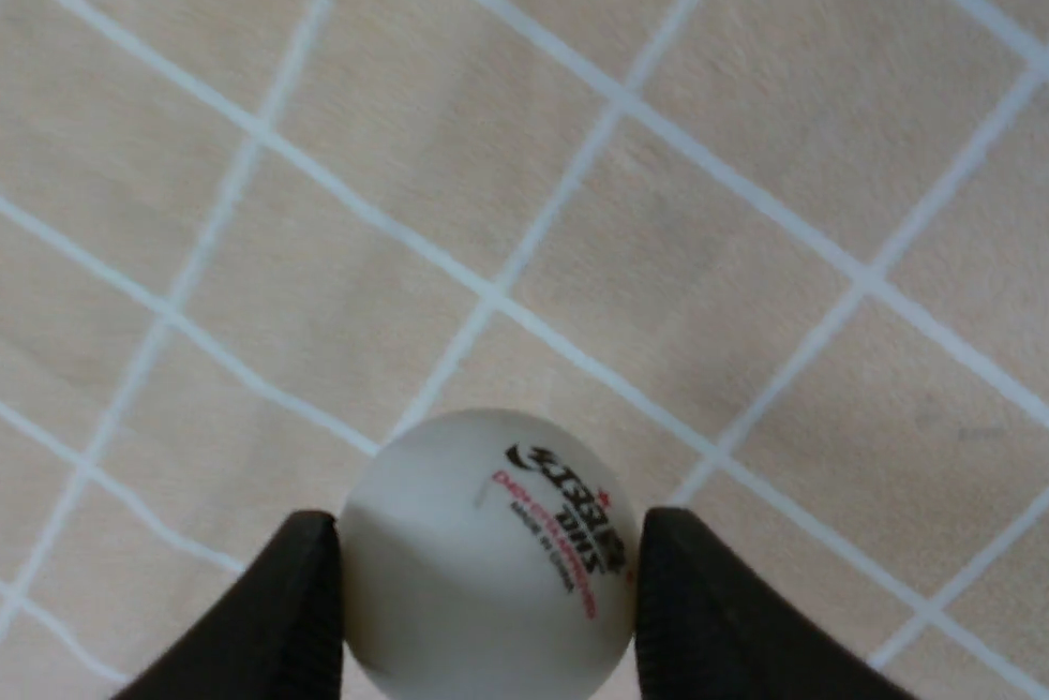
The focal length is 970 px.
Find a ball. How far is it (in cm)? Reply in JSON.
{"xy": [489, 526], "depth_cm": 10.6}
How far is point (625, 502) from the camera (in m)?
0.12
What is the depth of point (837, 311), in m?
0.16
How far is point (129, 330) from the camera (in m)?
0.18
